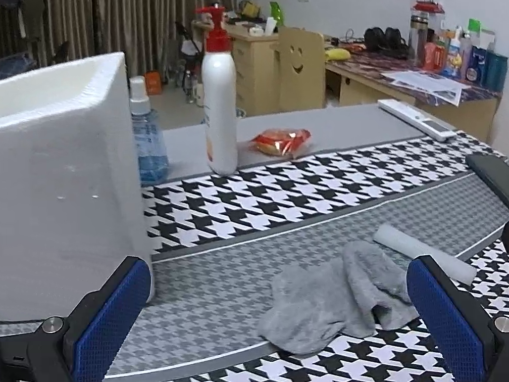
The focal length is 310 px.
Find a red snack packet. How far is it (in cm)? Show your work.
Location: (280, 139)
Opposite edges: (250, 143), (305, 143)
Apparent span = 305 − 250 = 55 px
Actual span ≈ 7.6 cm
Distance = focal length × actual span / apparent span = 310 × 7.6 / 55 = 42.8 cm
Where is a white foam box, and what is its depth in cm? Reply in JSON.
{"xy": [29, 179], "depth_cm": 12.7}
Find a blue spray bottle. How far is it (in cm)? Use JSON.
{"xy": [146, 139], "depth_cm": 33.0}
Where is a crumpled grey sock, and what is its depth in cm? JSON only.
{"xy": [338, 298], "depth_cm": 21.9}
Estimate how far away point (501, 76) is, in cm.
90.4
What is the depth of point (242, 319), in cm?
20.5
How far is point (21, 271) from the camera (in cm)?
14.6
